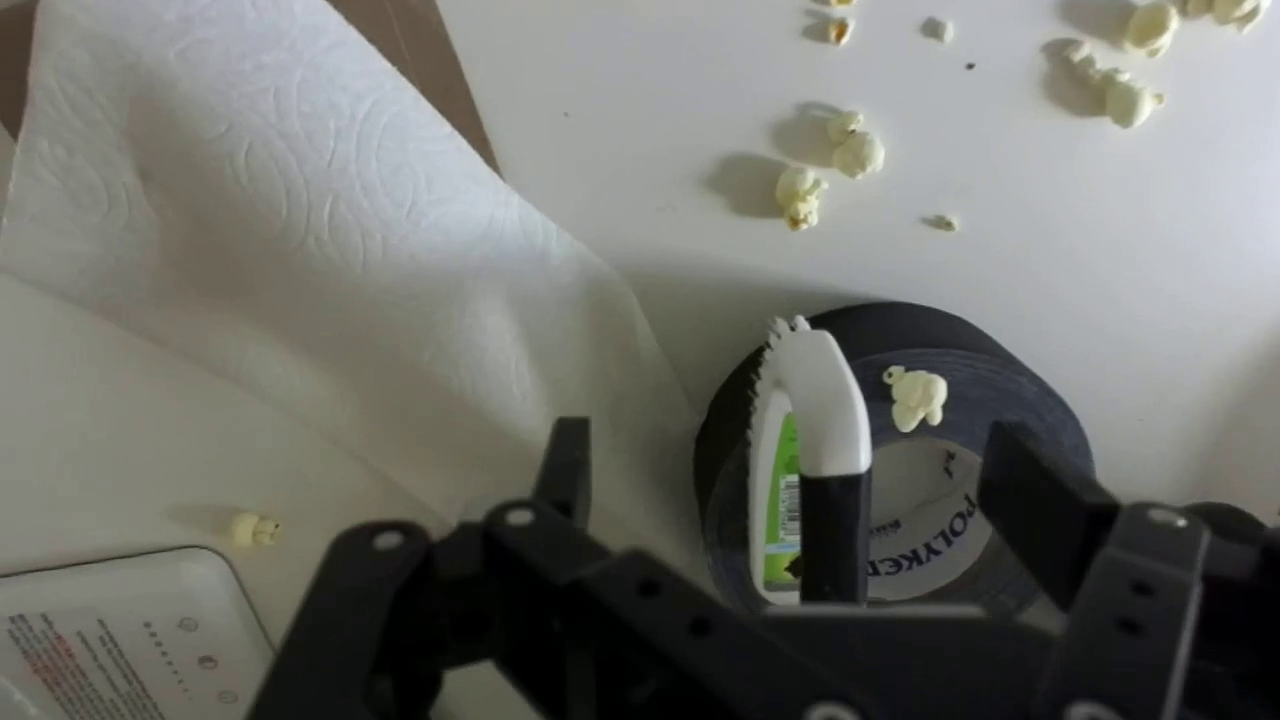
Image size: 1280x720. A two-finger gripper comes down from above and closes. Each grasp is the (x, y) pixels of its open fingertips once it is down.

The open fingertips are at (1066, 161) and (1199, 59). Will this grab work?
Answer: Yes

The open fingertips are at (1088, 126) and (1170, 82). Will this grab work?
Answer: Yes

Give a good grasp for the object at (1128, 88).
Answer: [[1058, 145], [1201, 60]]

